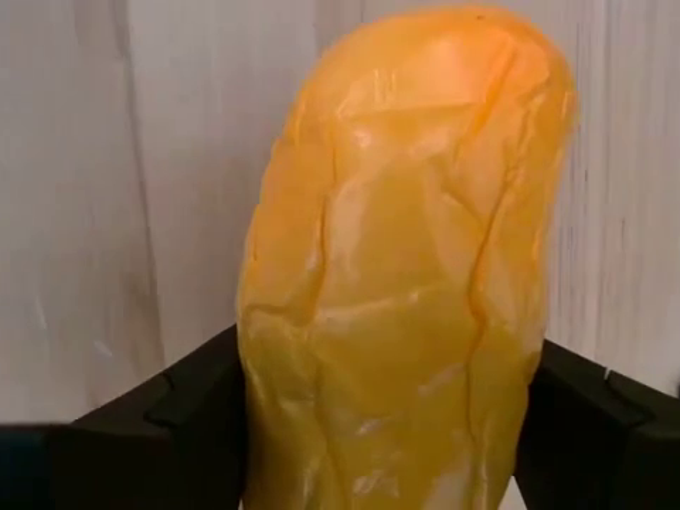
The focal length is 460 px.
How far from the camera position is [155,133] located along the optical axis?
0.372ft

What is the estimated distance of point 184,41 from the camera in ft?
0.369

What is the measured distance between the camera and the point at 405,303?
68mm

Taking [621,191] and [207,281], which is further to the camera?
[621,191]

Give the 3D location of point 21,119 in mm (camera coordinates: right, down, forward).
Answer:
(-74, -31, 105)

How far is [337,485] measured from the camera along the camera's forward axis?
7.1cm

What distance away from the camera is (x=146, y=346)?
0.119 meters

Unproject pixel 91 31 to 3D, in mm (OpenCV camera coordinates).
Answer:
(-59, -53, 106)

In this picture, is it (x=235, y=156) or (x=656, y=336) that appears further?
(x=656, y=336)

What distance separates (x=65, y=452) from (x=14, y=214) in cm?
9.2

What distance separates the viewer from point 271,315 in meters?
0.072

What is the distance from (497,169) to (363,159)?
0.80 inches

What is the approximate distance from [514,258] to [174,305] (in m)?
0.087

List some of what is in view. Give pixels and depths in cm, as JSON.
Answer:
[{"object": "yellow-orange oblong fruit", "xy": [407, 268], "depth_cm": 6.8}]

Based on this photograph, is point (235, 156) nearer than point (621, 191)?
Yes

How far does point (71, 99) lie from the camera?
0.107m

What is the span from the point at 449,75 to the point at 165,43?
0.076 meters

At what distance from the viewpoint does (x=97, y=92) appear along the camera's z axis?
0.108 metres
